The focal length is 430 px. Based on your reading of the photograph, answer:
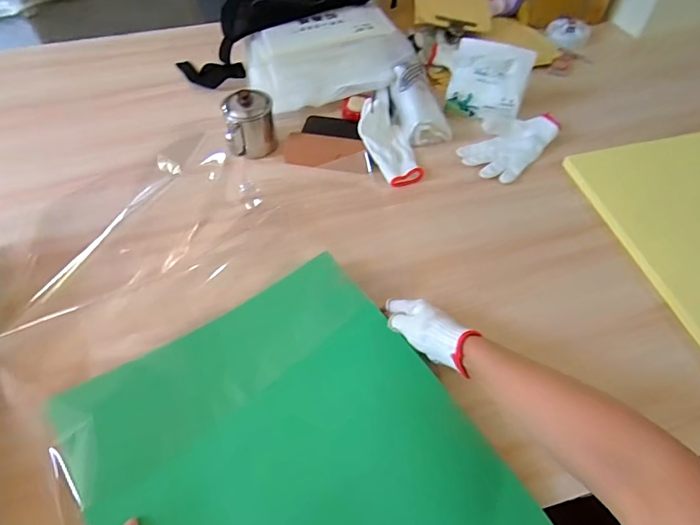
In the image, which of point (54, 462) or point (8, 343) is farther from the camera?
point (8, 343)

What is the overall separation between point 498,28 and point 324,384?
127.4cm

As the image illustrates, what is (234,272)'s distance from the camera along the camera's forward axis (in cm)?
69.2

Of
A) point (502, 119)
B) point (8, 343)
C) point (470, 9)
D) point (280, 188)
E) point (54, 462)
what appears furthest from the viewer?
point (470, 9)

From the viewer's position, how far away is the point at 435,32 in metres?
1.15

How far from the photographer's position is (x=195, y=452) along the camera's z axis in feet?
1.64

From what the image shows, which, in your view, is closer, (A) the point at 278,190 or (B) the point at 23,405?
(B) the point at 23,405

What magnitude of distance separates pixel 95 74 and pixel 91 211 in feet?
1.62

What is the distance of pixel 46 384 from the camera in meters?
0.53

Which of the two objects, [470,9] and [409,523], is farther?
[470,9]

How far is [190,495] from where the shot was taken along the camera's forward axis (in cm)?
47.8

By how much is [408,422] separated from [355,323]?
139 mm

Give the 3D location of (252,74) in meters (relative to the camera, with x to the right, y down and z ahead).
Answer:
(-0.212, -0.409, 0.942)

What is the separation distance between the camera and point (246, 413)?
1.746 ft

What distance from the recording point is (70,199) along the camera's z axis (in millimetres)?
802

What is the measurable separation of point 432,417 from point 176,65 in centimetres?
102.6

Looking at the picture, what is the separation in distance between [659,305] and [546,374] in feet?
1.36

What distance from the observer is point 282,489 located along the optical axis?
0.50 meters

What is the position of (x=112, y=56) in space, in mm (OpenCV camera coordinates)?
(-594, -516, 1085)

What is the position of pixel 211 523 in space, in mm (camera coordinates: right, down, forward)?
(-149, 282, 468)

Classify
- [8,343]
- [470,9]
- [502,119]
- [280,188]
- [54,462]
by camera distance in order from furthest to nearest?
[470,9] → [502,119] → [280,188] → [8,343] → [54,462]

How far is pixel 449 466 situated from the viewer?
495 millimetres

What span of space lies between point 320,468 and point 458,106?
0.80 metres
